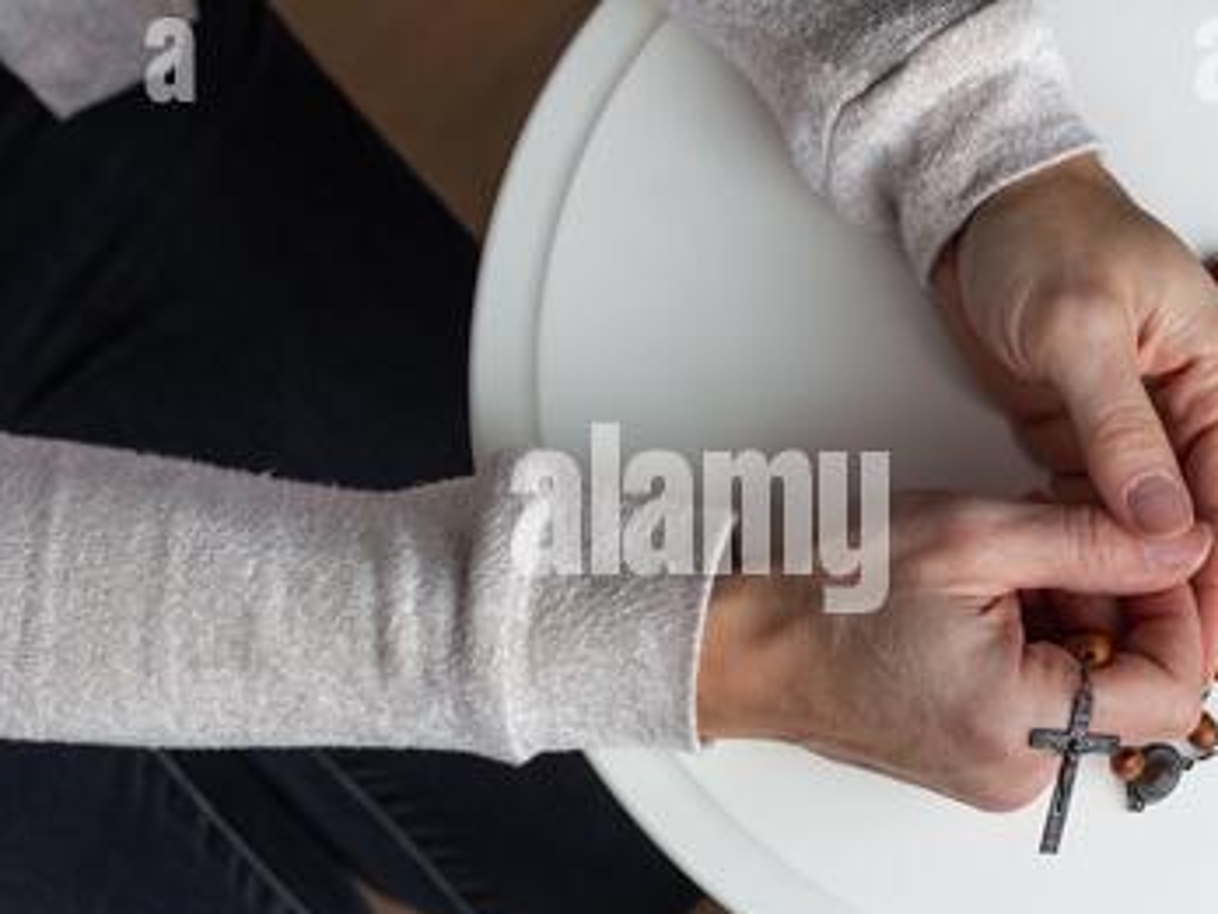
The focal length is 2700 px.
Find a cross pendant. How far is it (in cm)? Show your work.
Pixel: (1069, 758)
Endpoints: (1048, 852), (1086, 667)
Span in the image = sqrt((1086 - 1048)^2 + (852 - 667)^2) = 189 px
Physical span: about 4.7 cm
Distance = focal length * physical span / span in the image = 2700 * 4.7 / 189 = 67.1 cm
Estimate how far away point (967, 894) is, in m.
0.698
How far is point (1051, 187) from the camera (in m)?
0.697
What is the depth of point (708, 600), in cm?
67.1
